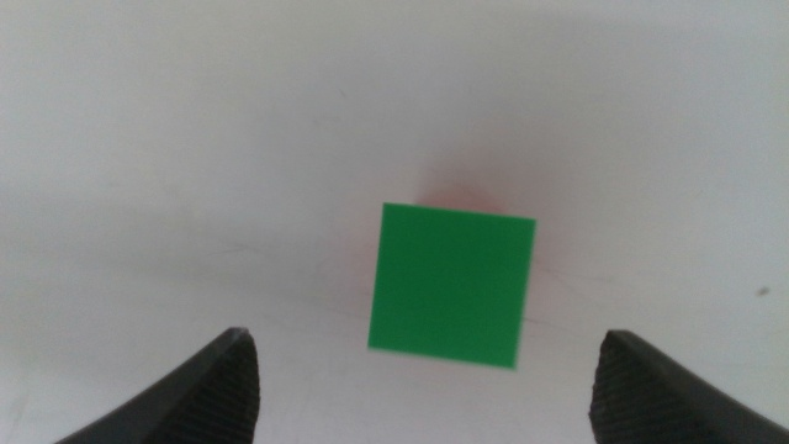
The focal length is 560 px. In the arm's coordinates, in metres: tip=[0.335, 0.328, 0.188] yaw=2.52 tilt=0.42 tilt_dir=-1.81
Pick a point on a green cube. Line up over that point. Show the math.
Green cube: at (453, 286)
Spot straight below the gripper: (447, 324)
Offset right in the picture ≈ 0.002 m
Offset up in the picture ≈ 0.013 m
Picture right, in the arm's axes = (cos(yaw), sin(yaw)) = (cos(2.52), sin(2.52)) = (-0.813, 0.582)
Picture up, in the arm's axes = (-sin(yaw), cos(yaw)) = (-0.582, -0.813)
Move = offset right · picture right + offset up · picture up = 0.002 · (-0.813, 0.582) + 0.013 · (-0.582, -0.813) = (-0.009, -0.009) m
New position = tip + move = (0.335, 0.328) + (-0.009, -0.009) = (0.326, 0.319) m
Distance to move = √((-0.009)² + (-0.009)²) = 0.013 m
Lined up before moving (within 0.02 m)? 0.013 < 0.02, so yes
